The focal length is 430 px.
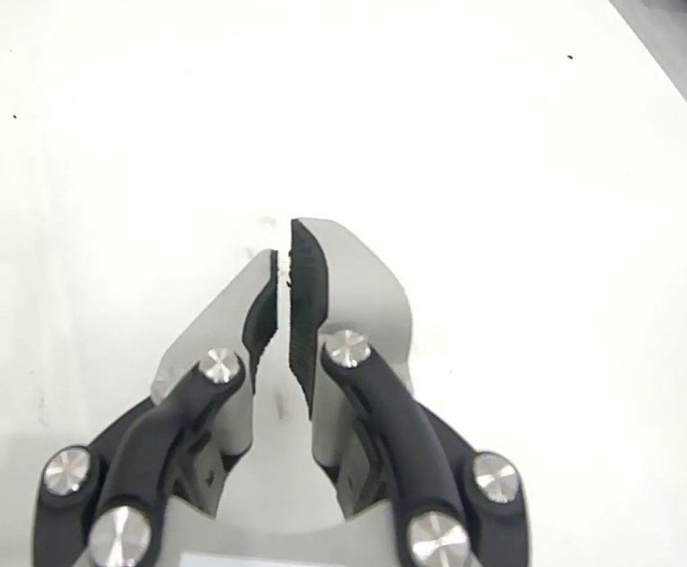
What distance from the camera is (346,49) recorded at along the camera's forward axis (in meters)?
0.22

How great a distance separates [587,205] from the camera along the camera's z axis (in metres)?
0.25

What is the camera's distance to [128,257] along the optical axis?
0.477ft

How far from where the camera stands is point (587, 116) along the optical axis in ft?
0.91

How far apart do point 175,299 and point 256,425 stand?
0.05 meters

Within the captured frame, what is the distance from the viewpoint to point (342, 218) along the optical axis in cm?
18.4

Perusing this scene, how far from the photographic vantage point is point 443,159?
0.717ft

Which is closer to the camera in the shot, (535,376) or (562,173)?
(535,376)

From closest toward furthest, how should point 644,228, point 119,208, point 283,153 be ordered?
1. point 119,208
2. point 283,153
3. point 644,228

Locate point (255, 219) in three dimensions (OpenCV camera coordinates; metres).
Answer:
(-0.033, -0.025, 0.168)

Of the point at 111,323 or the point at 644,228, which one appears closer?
the point at 111,323

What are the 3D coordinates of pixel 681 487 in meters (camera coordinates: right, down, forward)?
(0.144, 0.087, 0.205)

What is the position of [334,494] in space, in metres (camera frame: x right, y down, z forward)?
(-0.002, 0.069, 0.147)

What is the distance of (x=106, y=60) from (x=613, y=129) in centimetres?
29.4

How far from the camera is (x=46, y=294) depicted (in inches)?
5.20

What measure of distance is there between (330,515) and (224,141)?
0.15 m

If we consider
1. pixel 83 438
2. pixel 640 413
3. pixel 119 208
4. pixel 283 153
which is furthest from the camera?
pixel 640 413

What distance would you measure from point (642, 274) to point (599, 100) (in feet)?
0.40

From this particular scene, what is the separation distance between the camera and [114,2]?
178mm

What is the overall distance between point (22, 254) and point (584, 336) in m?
0.23

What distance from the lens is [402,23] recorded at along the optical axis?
0.803ft

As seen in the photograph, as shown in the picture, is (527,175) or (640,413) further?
(527,175)

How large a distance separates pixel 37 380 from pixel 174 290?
0.175ft
